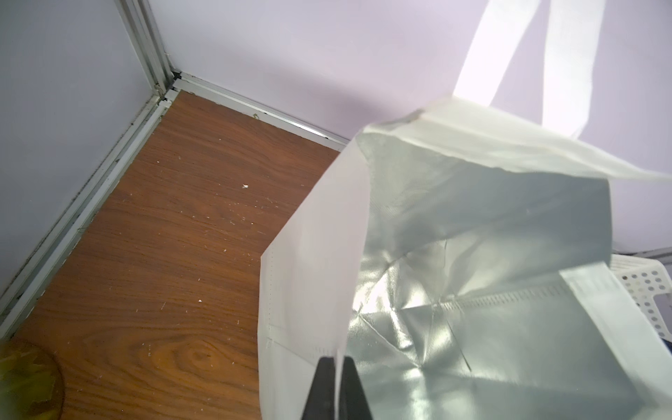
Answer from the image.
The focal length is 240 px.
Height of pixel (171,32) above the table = 55 mm.
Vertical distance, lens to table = 358 mm.
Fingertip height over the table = 255 mm.
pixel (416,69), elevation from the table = 163 mm.
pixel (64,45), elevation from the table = 104 mm.
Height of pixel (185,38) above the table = 53 mm.
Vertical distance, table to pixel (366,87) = 105 mm.
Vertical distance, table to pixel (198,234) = 0 mm.
